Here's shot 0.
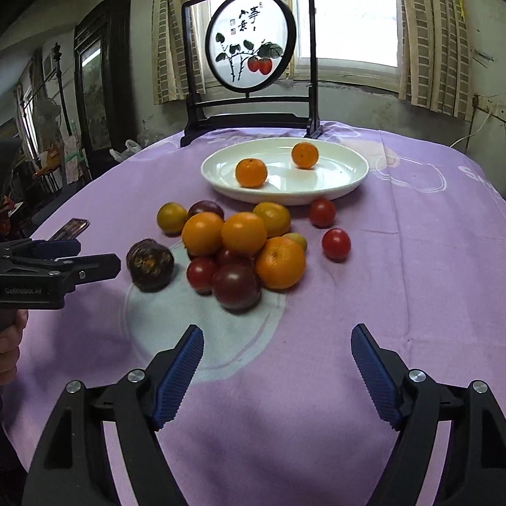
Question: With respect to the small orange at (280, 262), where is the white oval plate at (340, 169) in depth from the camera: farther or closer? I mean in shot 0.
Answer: farther

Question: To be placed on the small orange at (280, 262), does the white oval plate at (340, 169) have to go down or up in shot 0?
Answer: down

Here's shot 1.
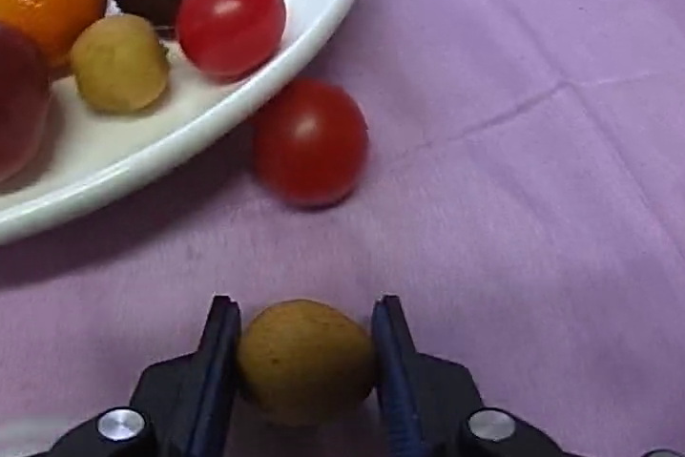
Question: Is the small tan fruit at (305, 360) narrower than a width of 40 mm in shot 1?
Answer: yes

